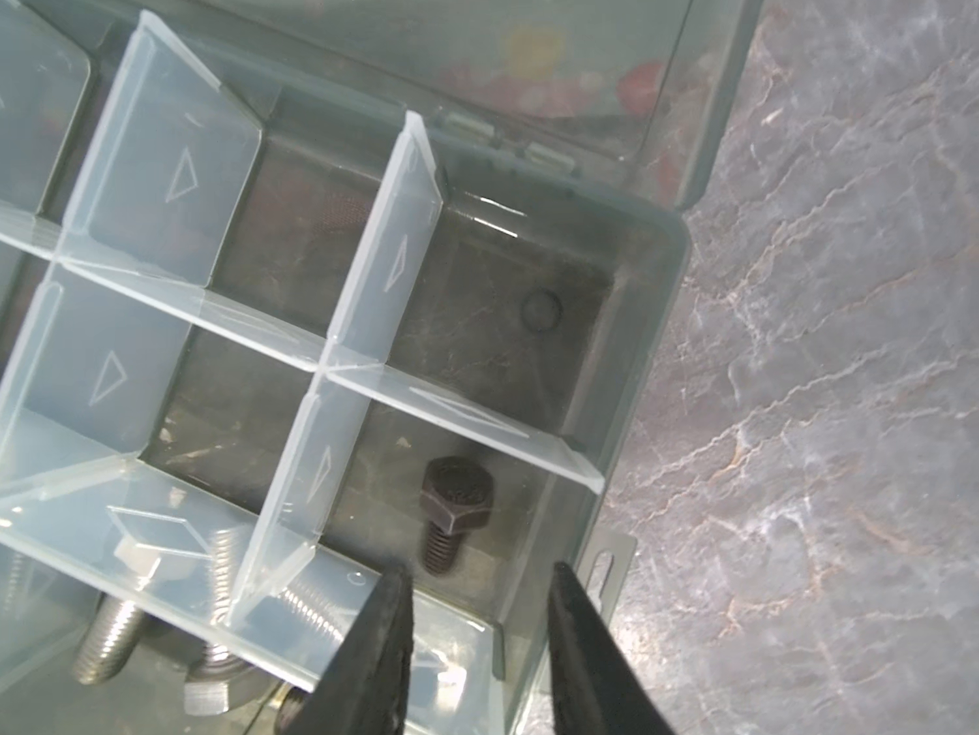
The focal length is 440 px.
(1) Starting at the gripper's fingertips, how far do you go along each camera axis (x right, y down, z forward) to get to the black screw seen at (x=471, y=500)? Answer in centimeters as x, y, z.
Solution: [-0.2, -0.3, 5.1]
(2) Measured from the gripper fingertips, where does the silver nut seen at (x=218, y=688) sit? Use centimeters and the camera axes x right, y down, z forward, and give x, y, z.
Solution: [-7.9, 4.8, 4.0]
